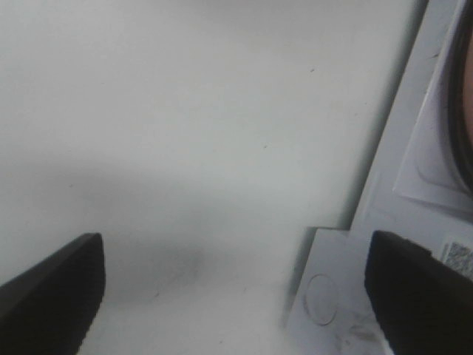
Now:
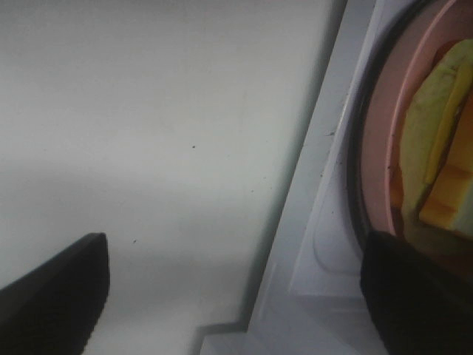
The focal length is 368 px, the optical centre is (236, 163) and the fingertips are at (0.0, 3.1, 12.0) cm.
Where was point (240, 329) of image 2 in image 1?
[343, 229]
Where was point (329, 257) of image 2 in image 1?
[427, 168]
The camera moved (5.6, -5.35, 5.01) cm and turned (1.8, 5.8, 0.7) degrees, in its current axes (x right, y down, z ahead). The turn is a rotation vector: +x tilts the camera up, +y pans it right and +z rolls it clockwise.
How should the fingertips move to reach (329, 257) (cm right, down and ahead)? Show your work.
Same point in image 1: (427, 168)
Lens distortion: small
Without the rotation = (427, 168) rotated by (-1.8, -5.8, -0.7) degrees = (382, 177)
Shift in y = 177 - 257 = -80 px
Pixels from centre = 177 - 163 = 14 px
Depth = (focal length × move down - pixels from centre × move ahead) / shift = (368 × (-5.35) - 14 × 5.01) / (-80) = (-1968.8 - 70.14) / (-80) = -2038.94 / (-80) = 25.5 cm
Right of the camera = (x - centre x) × depth / focal length = (329 - 236) × 25.5 / 368 = 6.4 cm
Down from the camera = (y - centre y) × depth / focal length = (257 - 163) × 25.5 / 368 = 6.5 cm
Offset = (right, down, depth) - fingertips = (6.4, 6.5, 25.5) - (0.0, 3.1, 12.0) = (6.4, 3.4, 13.5) cm
Would the fingertips close on that exact spot? no
